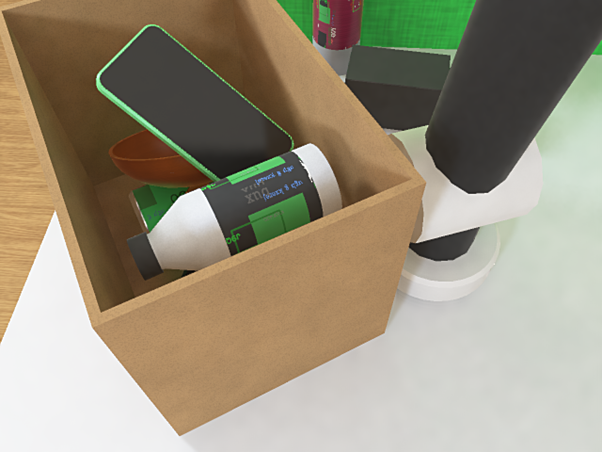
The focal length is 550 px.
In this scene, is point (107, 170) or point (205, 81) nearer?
point (205, 81)

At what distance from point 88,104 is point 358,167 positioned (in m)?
0.288

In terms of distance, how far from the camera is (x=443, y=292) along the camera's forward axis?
50.1cm

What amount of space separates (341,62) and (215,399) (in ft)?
1.458

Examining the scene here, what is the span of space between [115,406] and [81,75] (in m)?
0.295

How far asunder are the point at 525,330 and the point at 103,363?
1.263 ft

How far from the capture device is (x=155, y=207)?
1.620 feet

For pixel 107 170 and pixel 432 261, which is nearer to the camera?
pixel 432 261

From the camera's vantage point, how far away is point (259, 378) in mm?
437

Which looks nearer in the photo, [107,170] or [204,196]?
[204,196]

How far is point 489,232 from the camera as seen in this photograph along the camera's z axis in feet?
1.712

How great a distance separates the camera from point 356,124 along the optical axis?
1.194 feet

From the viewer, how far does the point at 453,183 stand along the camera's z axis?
40.8 cm

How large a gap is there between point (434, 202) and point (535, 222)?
0.709 ft

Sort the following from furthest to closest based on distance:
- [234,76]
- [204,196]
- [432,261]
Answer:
[234,76] → [432,261] → [204,196]

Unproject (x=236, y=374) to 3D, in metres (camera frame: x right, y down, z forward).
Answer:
(-0.048, 0.111, 0.408)

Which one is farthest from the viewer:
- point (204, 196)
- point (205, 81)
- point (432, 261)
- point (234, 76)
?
point (234, 76)

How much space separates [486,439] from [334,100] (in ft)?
0.987

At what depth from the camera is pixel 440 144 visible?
1.279 ft

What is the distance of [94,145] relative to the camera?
561 mm

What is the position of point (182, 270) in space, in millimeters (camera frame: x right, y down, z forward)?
(-118, 44, 540)

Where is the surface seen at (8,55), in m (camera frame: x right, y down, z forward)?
(-0.210, -0.123, 0.393)

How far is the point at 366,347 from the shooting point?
1.625ft
